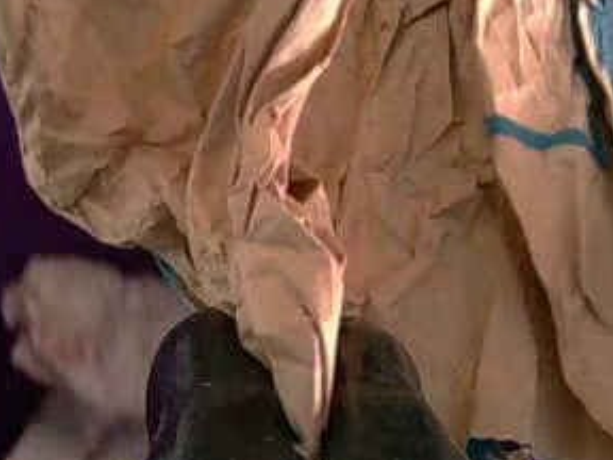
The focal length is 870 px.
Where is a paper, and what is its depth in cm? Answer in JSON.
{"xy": [335, 105], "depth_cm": 12.2}
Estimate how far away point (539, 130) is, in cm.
12.3
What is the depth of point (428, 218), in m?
0.12
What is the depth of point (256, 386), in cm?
7.5
